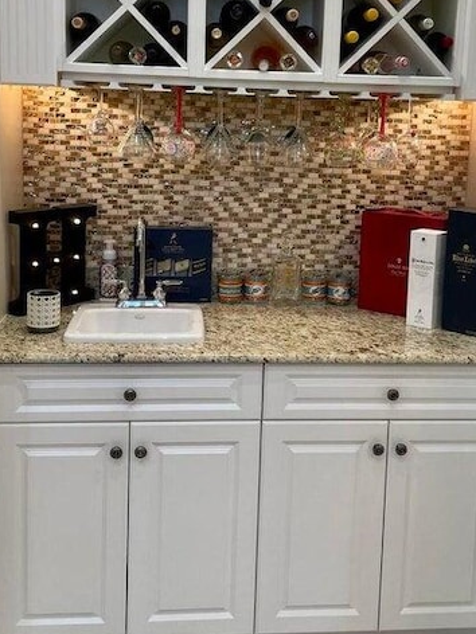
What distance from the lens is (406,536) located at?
244 centimetres

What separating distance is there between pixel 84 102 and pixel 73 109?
4 cm

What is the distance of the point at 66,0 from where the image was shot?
7.87 feet

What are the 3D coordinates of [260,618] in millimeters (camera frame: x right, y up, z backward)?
(66, -847, -2469)

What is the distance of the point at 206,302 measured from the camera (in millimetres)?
2850

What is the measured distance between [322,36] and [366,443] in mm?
1199

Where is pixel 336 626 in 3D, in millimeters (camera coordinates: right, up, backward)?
(285, -880, -2488)

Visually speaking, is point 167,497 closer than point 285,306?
Yes

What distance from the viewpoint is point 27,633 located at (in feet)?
7.96

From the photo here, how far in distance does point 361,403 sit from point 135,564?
2.50 ft

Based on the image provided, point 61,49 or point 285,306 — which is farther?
point 285,306

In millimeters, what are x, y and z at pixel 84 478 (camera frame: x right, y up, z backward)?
(-413, -432, -2349)

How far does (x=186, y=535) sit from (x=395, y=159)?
1361 millimetres

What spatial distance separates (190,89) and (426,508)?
1442mm

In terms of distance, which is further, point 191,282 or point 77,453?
point 191,282

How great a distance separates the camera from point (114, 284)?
2.81 meters

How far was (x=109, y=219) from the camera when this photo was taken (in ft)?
9.30

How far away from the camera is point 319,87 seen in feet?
8.05

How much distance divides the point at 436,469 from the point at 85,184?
1.43 metres

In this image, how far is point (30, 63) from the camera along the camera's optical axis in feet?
7.82

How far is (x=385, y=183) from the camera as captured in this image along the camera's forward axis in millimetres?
2861
